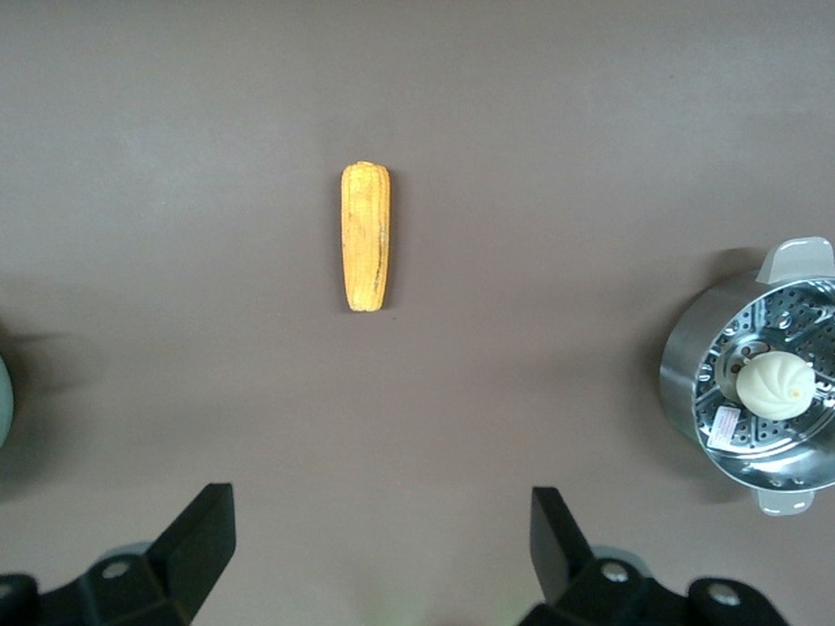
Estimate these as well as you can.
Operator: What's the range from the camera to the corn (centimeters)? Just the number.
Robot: 50.4
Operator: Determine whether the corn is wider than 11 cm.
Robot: nope
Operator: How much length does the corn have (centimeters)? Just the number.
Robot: 15.3
